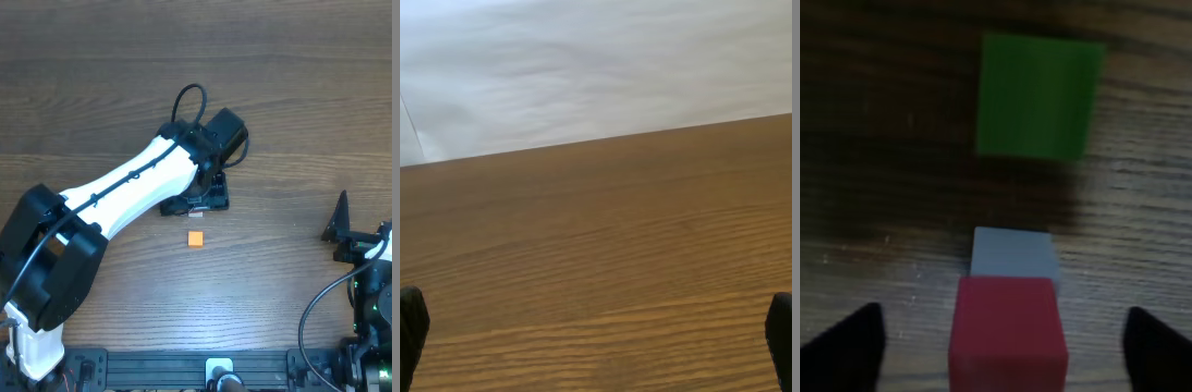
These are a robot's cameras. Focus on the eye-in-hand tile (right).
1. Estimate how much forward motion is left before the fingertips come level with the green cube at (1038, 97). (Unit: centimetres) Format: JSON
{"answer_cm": 1.0}
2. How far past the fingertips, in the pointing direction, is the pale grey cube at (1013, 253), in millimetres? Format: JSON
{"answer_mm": 20}
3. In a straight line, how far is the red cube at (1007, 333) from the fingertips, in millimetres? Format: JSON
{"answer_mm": 19}
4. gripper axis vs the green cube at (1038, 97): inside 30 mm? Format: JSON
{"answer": false}
